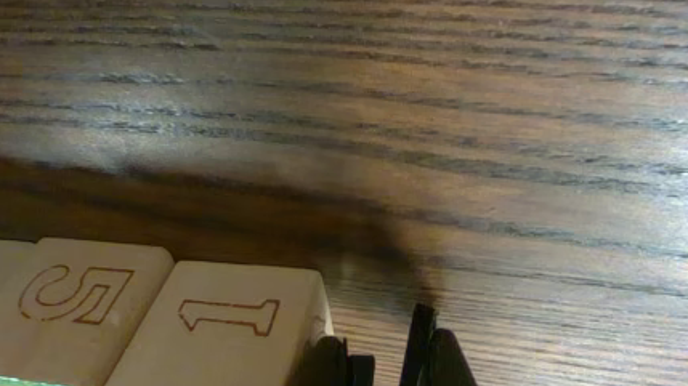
| point-to-point distance the spot at 459,79–the spot at 212,84 (inches) | 1.4 |
| the spot at 246,362 distance to camera (inches) | 3.3 |
| measured depth of the spot at 212,84 (inches) | 3.1 |
| the spot at 459,79 depth value (inches) | 2.7 |
| the spot at 669,338 camera depth (inches) | 3.6 |
| the spot at 137,210 depth value (inches) | 3.9 |
| sensor-to-spot at 292,314 distance (inches) | 3.6 |
| depth to the spot at 674,249 (inches) | 3.1 |
